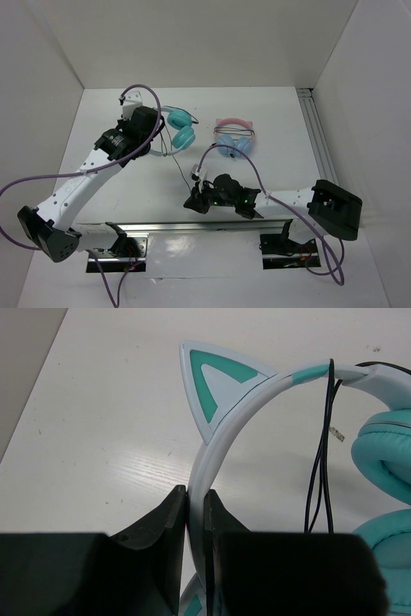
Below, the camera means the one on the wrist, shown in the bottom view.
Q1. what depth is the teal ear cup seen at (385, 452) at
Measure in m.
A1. About 0.155 m from the camera.

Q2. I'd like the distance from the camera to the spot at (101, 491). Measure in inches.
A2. Maybe 16.7 in.

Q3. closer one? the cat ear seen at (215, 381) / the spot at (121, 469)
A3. That would be the cat ear seen at (215, 381).

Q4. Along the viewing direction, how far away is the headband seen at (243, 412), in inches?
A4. Approximately 4.8 in.

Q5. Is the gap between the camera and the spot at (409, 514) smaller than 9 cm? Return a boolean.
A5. false

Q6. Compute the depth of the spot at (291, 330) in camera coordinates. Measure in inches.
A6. The camera is 17.5 in from the spot at (291, 330).

